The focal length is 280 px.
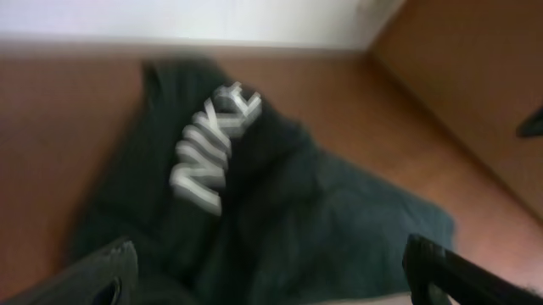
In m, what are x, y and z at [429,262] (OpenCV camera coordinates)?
(0.046, 0.032, 0.080)

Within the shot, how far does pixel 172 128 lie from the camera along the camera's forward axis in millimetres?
398

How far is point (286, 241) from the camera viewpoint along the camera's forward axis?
36.1 centimetres

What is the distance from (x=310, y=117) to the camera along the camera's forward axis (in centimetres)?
57.2

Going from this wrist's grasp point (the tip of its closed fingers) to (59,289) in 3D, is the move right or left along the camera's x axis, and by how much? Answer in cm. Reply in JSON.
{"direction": "left", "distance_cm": 4.8}

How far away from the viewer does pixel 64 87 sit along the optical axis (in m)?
0.37

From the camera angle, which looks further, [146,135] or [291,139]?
[291,139]

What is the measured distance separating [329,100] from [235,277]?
462 mm

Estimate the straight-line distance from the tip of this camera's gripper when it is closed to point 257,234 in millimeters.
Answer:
263

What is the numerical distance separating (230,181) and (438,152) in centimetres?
59.8

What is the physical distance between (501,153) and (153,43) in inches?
37.84

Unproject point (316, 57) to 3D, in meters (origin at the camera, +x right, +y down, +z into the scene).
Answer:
(0.123, -0.267, 0.762)

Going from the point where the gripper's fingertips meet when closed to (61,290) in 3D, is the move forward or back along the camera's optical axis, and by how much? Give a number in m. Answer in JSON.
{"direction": "back", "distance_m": 0.033}

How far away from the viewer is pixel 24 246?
0.833 ft

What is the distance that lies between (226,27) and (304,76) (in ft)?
0.69

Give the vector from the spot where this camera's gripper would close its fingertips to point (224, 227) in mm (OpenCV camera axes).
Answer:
(-59, 58, 246)

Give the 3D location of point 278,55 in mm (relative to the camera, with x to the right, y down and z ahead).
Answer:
(15, -240, 675)

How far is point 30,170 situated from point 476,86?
3.365 feet

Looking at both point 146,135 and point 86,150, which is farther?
point 146,135

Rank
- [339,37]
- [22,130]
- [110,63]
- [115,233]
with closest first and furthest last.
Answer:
[115,233] < [22,130] < [110,63] < [339,37]

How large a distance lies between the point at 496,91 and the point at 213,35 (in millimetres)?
786

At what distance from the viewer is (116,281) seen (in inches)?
3.27

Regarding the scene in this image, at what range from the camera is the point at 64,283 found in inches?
2.51

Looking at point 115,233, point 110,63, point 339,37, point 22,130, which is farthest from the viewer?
point 339,37

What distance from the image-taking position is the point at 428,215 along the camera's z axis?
1.733 feet

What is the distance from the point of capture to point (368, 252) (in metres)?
0.41
